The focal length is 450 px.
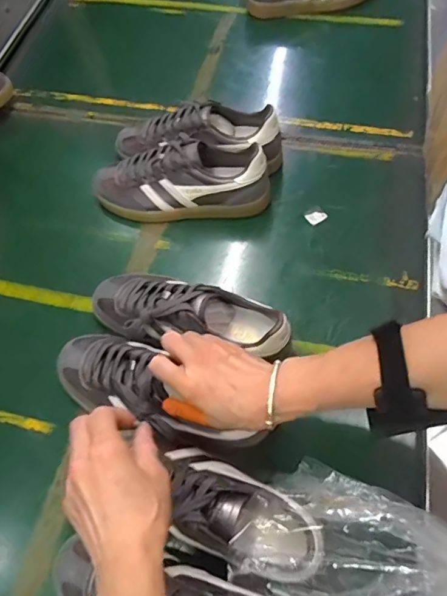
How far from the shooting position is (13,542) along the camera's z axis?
2.608ft

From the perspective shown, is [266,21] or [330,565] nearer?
[330,565]

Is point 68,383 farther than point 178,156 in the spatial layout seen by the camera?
No

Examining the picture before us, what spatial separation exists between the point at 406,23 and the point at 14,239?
898 mm

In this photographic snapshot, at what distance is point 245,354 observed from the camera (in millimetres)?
426

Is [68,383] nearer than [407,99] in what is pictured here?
Yes

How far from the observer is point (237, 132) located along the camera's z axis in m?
0.715

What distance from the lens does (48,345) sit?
41.63 inches

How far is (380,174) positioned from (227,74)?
1.144 ft

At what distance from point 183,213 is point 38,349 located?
1.929ft

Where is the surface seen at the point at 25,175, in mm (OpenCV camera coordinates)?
(-388, -240, 889)

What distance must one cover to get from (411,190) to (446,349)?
0.417 metres

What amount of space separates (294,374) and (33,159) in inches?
28.72

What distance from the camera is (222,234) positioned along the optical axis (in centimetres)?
68.6

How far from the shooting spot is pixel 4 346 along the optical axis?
1.002m

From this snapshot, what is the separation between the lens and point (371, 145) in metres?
0.715

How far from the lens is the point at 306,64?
33.34 inches

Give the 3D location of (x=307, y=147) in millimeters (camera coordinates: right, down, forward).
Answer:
(135, -241, 727)

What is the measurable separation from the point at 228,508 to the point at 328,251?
0.366 m

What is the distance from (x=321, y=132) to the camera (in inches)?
29.14

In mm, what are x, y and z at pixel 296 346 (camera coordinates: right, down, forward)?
(90, 61, 563)

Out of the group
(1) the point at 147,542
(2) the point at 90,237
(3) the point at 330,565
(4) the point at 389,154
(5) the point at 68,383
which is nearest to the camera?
(1) the point at 147,542

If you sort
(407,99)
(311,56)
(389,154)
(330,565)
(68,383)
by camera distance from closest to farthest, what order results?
1. (330,565)
2. (68,383)
3. (389,154)
4. (407,99)
5. (311,56)
